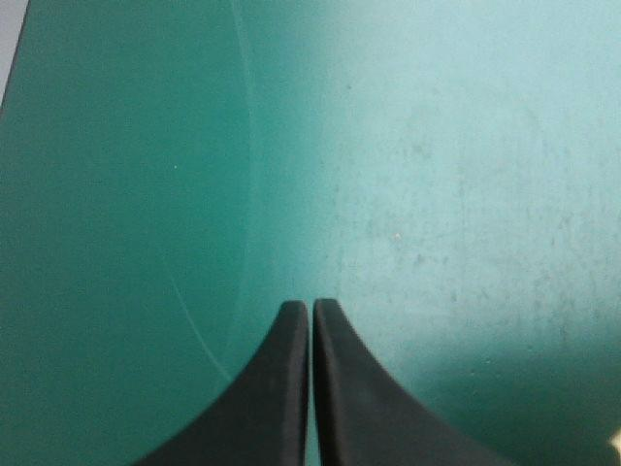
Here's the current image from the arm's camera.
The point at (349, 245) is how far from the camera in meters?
0.336 m.

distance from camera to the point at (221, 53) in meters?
0.373 m.

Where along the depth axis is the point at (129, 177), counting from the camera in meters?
0.347 m.

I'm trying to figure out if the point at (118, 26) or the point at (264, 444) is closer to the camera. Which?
The point at (264, 444).

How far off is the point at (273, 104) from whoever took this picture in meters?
0.361 m.

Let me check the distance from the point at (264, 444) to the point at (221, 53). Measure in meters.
0.351 m.

